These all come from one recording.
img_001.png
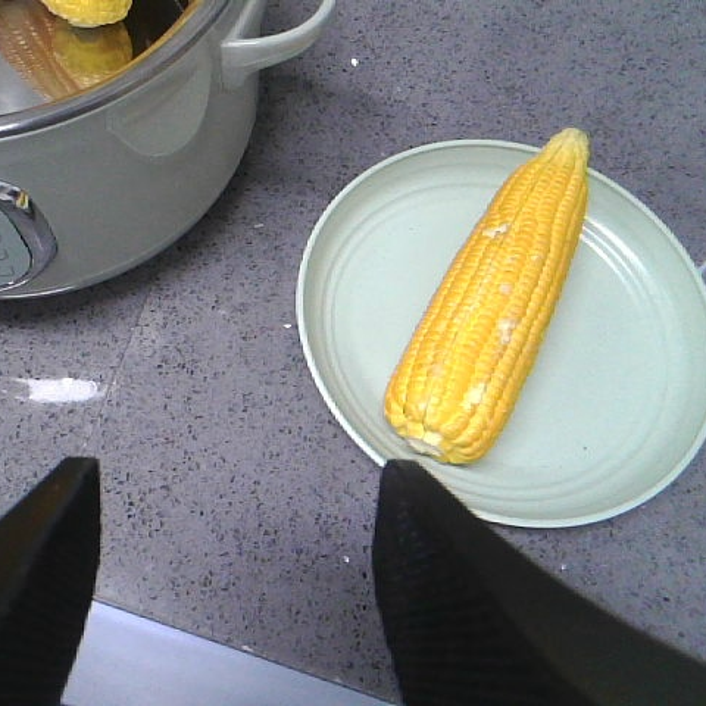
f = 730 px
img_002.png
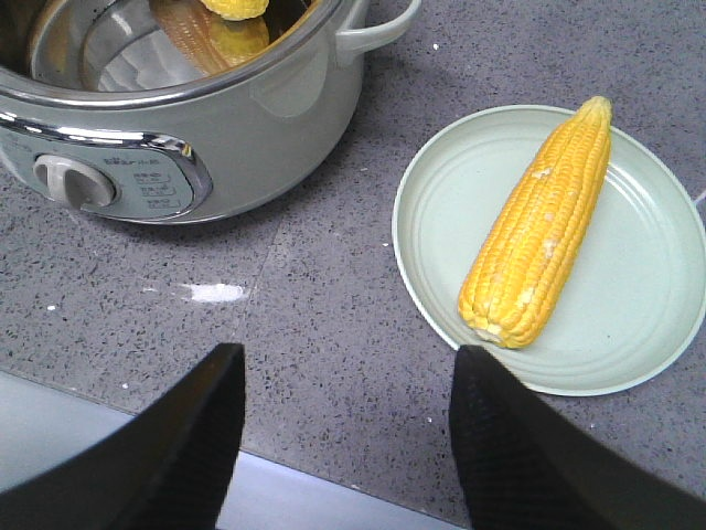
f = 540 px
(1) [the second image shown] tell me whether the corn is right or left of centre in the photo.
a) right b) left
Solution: a) right
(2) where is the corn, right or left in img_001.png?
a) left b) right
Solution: b) right
